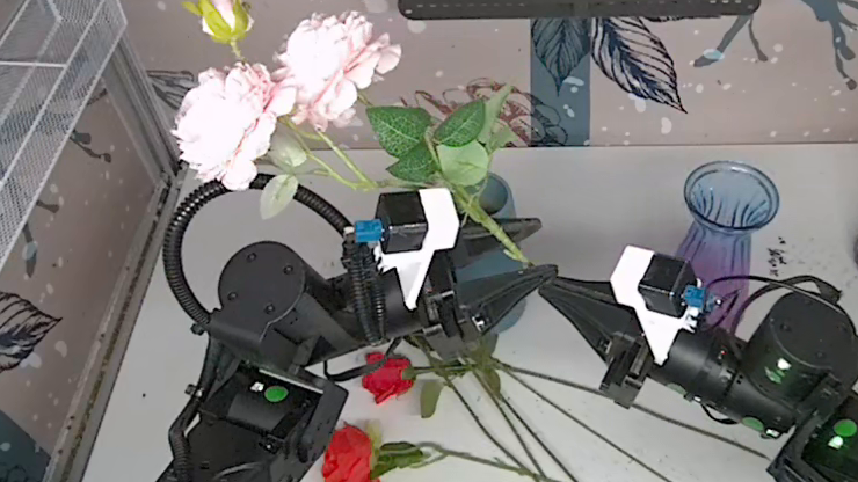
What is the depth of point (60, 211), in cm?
103.1
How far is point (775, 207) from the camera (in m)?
0.895
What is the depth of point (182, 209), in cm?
47.6
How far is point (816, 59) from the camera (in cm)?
119.2
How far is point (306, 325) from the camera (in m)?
0.532
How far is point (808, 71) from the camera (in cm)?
120.1
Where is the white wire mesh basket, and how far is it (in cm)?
(36, 57), 91.9 cm
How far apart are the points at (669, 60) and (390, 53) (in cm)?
74.4
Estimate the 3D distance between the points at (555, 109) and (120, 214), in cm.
64.2
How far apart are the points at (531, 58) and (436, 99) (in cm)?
15.4
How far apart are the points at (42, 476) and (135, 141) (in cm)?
48.3
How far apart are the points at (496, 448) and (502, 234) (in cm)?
40.7
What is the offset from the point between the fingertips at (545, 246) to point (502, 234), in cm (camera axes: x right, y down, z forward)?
-3.2, -0.9, -1.1
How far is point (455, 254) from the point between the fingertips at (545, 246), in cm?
7.2
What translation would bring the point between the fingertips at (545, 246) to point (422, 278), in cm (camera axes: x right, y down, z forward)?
-8.4, 2.0, -6.3
